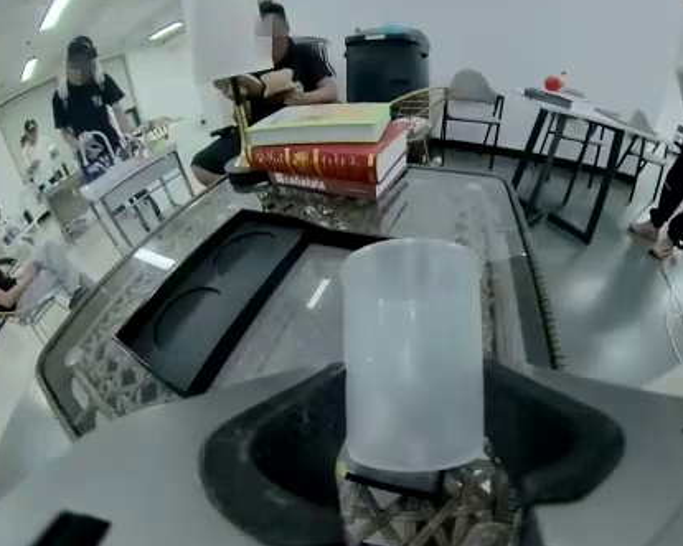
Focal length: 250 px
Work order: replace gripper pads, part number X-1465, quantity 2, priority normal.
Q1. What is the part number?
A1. X-1465

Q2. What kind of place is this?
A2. It is an indoor room with white walls, several tables and chairs, and a glass-topped table in front.

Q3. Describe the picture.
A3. A gripper is at a translucent cup by a glass-topped table with a black tray and stacked books, while people sit and stand around the room.

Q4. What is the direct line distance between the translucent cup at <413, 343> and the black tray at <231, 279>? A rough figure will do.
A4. approximately 24 cm

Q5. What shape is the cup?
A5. The cup is roughly cylindrical with a round, open top.

